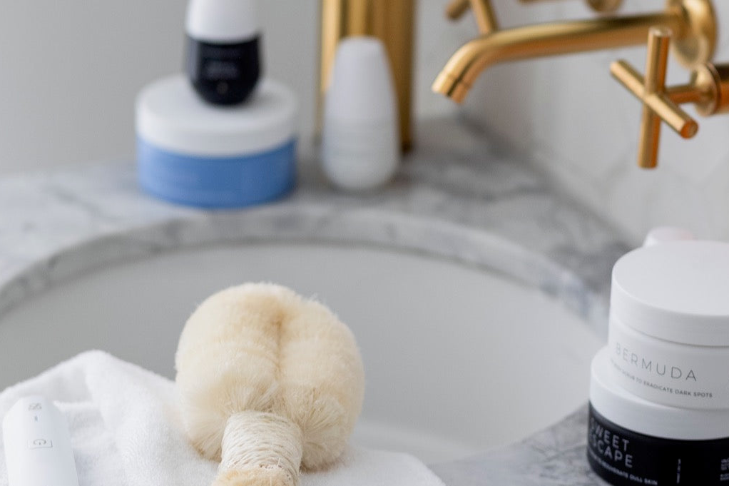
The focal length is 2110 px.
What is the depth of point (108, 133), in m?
1.502
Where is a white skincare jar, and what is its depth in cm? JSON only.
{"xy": [704, 325], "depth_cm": 87.1}
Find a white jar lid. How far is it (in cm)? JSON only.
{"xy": [705, 292], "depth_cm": 89.1}
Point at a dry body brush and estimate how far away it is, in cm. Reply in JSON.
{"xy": [265, 407], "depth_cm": 88.6}
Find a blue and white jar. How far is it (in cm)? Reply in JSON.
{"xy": [216, 145], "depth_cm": 117.0}
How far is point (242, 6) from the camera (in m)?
1.160
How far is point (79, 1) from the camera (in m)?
1.443
